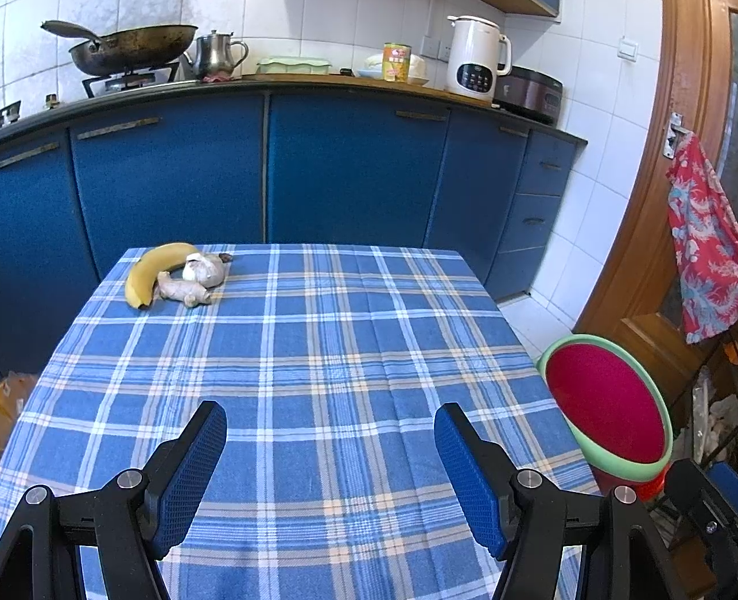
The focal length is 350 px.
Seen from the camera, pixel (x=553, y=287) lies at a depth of one hundred forty-eight centimetres.
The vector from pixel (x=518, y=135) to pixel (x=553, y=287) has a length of seventy-eight centimetres.
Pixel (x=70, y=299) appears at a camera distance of fifty-four centimetres.
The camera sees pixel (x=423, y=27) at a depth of one hundred nine centimetres.
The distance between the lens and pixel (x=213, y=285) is forty-one centimetres.
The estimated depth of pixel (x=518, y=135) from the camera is ninety-seven centimetres.
